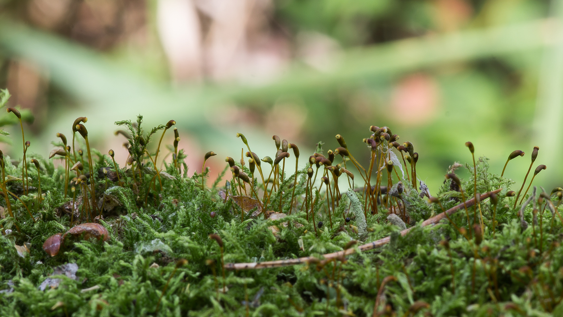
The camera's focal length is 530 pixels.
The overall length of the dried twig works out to 0.044 m.
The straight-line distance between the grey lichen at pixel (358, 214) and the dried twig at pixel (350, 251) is 0.012 m.
